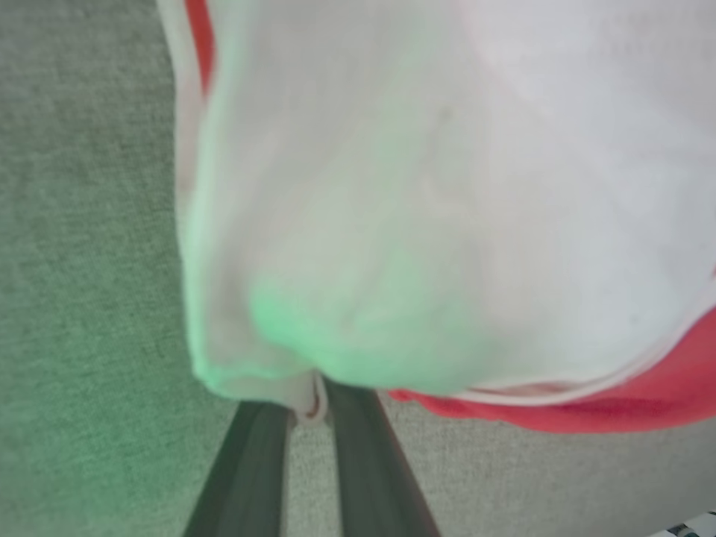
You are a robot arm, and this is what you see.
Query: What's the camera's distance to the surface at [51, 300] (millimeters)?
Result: 63 mm
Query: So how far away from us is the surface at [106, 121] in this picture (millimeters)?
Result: 59 mm
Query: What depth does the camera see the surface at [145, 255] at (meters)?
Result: 0.067 m
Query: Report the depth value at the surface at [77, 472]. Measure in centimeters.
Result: 7.5 cm
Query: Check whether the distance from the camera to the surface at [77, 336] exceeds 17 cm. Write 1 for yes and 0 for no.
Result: 0
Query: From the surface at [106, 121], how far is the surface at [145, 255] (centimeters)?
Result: 2.4 cm
